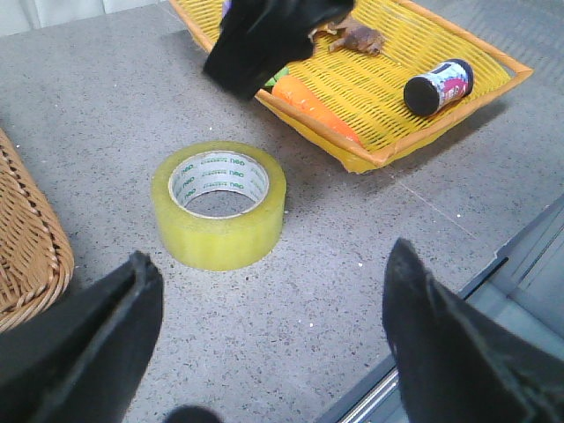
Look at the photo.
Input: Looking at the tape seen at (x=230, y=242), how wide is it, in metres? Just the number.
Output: 0.100
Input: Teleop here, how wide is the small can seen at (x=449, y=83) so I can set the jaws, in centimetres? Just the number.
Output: 4.2
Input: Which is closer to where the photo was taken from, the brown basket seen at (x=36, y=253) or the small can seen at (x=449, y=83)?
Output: brown basket
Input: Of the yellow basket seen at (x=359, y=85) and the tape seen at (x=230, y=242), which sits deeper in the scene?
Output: yellow basket
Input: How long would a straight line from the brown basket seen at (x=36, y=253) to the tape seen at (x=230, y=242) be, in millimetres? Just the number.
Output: 130
